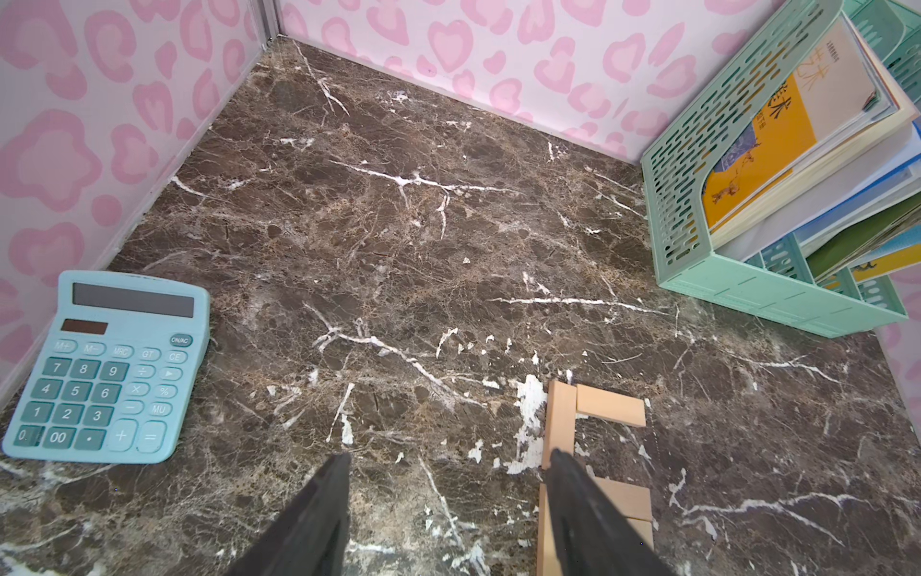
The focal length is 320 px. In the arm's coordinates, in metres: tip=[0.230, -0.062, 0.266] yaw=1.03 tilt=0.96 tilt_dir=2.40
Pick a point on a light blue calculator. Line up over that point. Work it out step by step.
Light blue calculator: at (100, 409)
Spot straight below the gripper: (377, 464)
Gap right in the image ~ -0.227 m
Gap up in the image ~ 0.039 m
Image right, in the arm's axes = (cos(yaw), sin(yaw)) = (cos(1.03), sin(1.03)) = (0.515, 0.857)
Image up, in the arm's axes = (-sin(yaw), cos(yaw)) = (-0.857, 0.515)
Move = gap right * image right + gap up * image up = -0.227 * (0.515, 0.857) + 0.039 * (-0.857, 0.515) = (-0.150, -0.174) m
New position = tip + move = (0.230, -0.062) + (-0.150, -0.174) = (0.080, -0.236) m
Length of the move = sqrt((-0.150)**2 + (-0.174)**2) = 0.230 m
Lined up before the move (within 0.02 m)? 0.230 >= 0.02, so no
